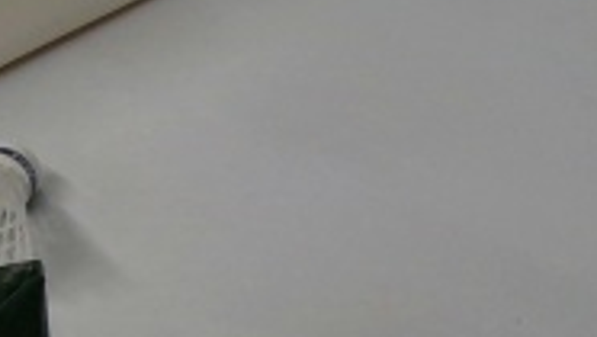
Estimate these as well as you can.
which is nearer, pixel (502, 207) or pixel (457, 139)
pixel (502, 207)
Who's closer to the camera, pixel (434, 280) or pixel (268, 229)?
pixel (434, 280)
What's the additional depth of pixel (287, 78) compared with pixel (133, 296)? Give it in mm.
106
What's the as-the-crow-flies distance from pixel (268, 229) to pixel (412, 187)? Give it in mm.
55
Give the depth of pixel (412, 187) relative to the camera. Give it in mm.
257
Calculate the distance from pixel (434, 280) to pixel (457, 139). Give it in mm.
79
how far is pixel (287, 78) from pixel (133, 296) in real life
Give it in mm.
146
